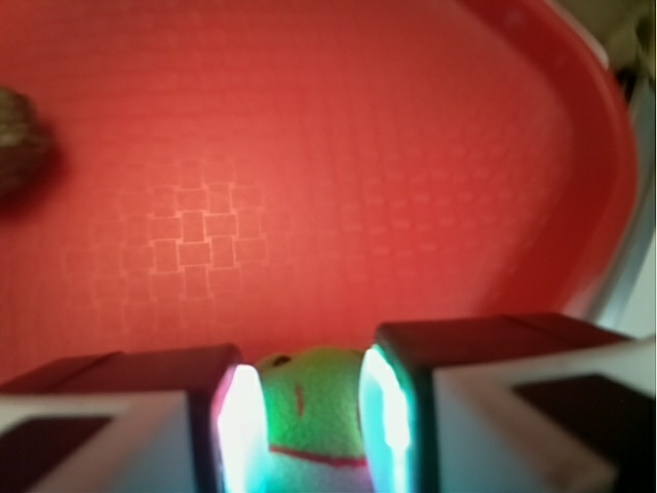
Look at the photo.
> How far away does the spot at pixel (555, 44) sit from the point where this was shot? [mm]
119 mm
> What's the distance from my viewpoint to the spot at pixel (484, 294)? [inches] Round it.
4 in
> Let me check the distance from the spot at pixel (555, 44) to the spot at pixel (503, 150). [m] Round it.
0.05 m
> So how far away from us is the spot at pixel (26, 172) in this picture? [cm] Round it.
9 cm
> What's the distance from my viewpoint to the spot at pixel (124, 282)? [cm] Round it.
10 cm
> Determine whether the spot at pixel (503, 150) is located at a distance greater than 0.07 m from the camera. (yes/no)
yes
